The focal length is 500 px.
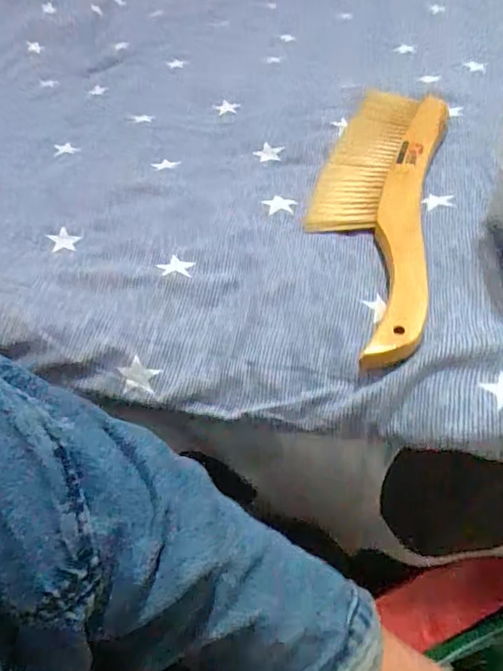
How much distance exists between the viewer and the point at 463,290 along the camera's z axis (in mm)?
396

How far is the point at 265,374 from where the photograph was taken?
1.264 feet

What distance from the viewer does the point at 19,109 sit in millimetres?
693

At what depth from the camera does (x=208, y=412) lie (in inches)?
15.29

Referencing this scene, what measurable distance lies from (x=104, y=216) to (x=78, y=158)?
15.0cm

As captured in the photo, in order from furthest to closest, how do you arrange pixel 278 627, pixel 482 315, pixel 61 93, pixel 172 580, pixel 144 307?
1. pixel 61 93
2. pixel 144 307
3. pixel 482 315
4. pixel 278 627
5. pixel 172 580

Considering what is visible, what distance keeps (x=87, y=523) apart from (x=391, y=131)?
1.564ft

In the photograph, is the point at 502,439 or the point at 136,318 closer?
the point at 502,439

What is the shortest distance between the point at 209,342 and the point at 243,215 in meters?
0.140

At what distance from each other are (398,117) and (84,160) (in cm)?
36.0

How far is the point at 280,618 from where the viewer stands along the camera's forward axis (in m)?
0.291

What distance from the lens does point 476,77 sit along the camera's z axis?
2.197ft

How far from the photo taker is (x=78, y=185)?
0.539m

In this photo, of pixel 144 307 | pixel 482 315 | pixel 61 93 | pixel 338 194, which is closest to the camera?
pixel 482 315

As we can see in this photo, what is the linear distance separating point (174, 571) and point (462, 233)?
14.09 inches

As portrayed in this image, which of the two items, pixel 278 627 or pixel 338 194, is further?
pixel 338 194

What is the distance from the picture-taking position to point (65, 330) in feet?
1.317

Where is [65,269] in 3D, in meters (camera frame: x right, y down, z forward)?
(-0.167, -0.060, 0.445)

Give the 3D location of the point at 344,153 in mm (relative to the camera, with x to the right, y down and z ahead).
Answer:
(95, -186, 507)

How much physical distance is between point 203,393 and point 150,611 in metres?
0.165

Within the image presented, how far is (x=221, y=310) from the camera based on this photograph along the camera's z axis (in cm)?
41.4

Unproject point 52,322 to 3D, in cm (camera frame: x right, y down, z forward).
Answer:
(-16.2, -1.0, 40.6)

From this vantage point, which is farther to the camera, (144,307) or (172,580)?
(144,307)
